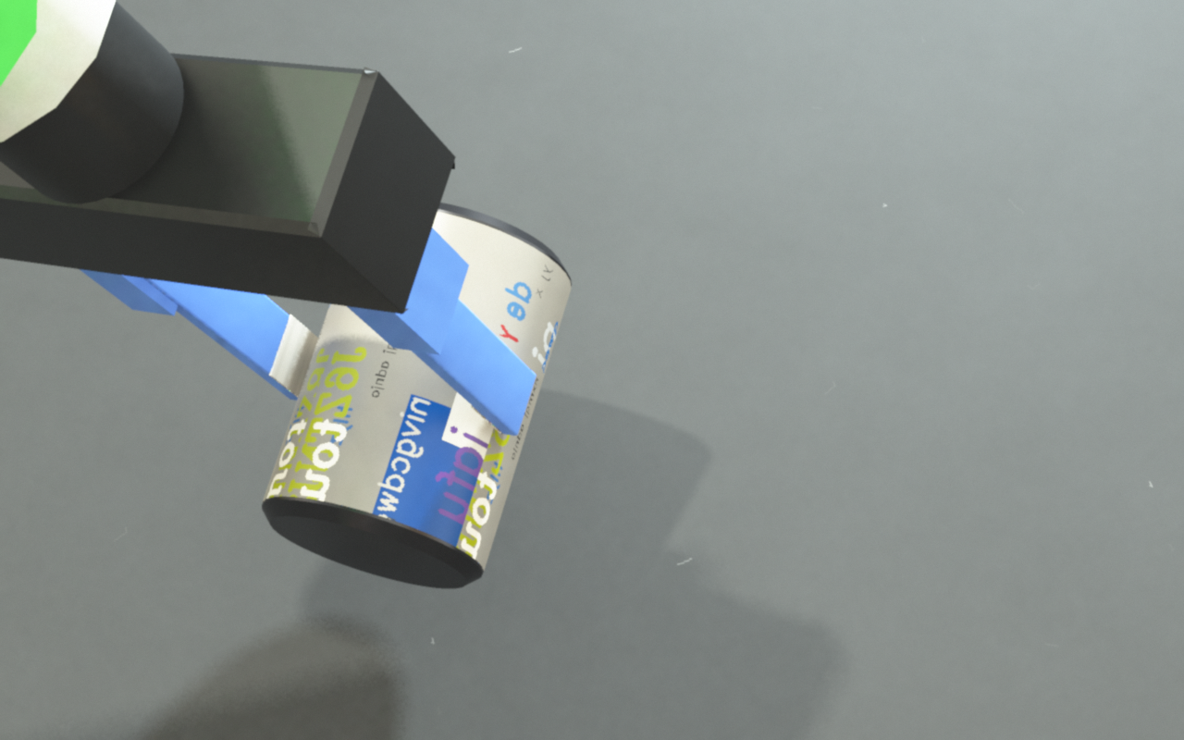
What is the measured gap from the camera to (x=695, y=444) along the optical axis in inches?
32.85

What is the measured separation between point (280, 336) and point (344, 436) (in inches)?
1.98

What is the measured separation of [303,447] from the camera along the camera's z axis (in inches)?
27.96

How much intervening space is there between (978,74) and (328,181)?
466 mm

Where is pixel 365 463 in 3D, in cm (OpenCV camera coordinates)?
(-6.9, 2.9, 69.8)

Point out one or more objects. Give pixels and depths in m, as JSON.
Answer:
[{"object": "can", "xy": [407, 433], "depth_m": 0.702}]

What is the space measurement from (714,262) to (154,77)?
364mm

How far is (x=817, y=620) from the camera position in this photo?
78.8cm

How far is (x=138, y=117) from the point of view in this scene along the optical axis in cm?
55.7

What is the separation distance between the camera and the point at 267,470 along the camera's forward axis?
0.828m

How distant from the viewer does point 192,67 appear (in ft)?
1.904

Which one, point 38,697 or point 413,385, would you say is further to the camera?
point 38,697

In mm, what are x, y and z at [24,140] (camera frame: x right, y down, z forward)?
(-136, -55, 543)

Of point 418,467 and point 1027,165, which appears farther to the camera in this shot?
point 1027,165

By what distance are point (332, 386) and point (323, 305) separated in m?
0.166

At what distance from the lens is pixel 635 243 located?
2.934 feet

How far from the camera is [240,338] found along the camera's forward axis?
2.343 feet

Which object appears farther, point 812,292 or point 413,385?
point 812,292
